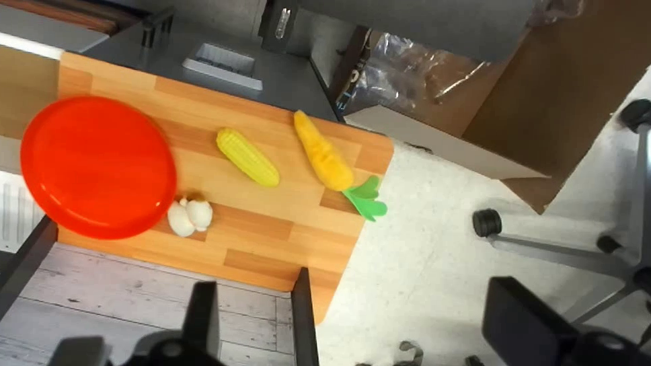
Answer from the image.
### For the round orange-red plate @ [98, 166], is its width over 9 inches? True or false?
false

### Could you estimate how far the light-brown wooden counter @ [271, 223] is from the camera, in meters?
0.639 meters

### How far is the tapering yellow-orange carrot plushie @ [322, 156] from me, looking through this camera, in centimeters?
56.7 centimeters

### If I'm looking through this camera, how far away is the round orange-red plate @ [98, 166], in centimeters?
60.1 centimeters

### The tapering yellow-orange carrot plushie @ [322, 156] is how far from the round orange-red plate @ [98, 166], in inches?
10.7 inches

